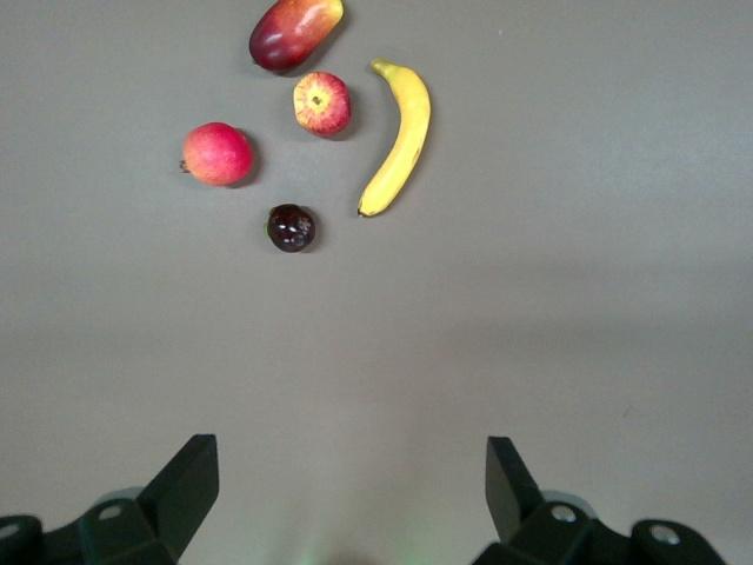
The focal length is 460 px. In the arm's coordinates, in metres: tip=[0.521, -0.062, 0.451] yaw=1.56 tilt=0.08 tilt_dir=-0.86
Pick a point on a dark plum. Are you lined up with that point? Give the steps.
Dark plum: at (291, 230)
Spot straight below the gripper: (392, 286)
Error right in the image ≈ -0.122 m
Error up in the image ≈ 0.080 m
Image right, in the arm's axes = (cos(yaw), sin(yaw)) = (cos(1.56), sin(1.56)) = (0.011, 1.000)
Image up, in the arm's axes = (-sin(yaw), cos(yaw)) = (-1.000, 0.011)
Move = error right × image right + error up × image up = -0.122 × (0.011, 1.000) + 0.080 × (-1.000, 0.011) = (-0.081, -0.121) m
Target = tip + move = (0.521, -0.062) + (-0.081, -0.121) = (0.440, -0.183) m
Distance to move = √((-0.081)² + (-0.121)²) = 0.146 m
Lined up (within 0.02 m)? 0.146 ≥ 0.02, so no
